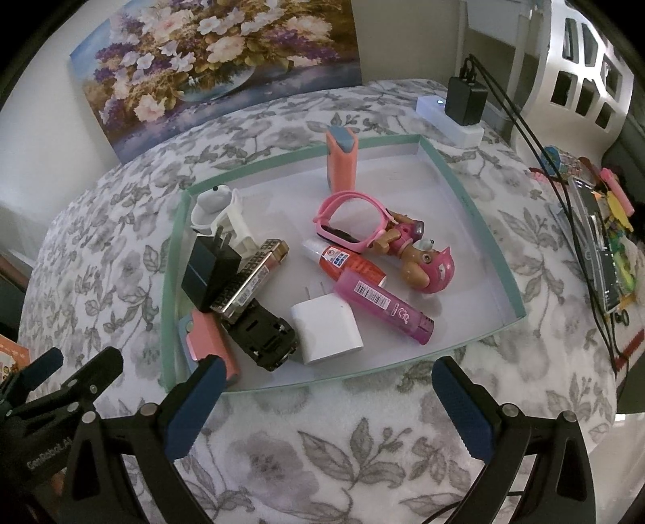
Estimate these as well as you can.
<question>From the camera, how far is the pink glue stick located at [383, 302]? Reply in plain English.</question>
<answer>Approximately 0.168 meters.</answer>
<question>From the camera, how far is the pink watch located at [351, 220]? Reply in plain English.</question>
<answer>Approximately 0.231 meters.</answer>
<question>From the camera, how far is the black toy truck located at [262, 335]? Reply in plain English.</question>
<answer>Approximately 0.160 meters.</answer>
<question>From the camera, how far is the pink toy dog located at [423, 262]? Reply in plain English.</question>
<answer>Approximately 0.169 meters.</answer>
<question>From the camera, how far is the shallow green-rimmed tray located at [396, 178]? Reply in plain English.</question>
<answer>Approximately 0.248 meters.</answer>
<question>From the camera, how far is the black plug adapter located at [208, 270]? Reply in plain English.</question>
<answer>Approximately 0.176 meters.</answer>
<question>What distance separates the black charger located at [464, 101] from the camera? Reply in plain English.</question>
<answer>Approximately 0.217 meters.</answer>
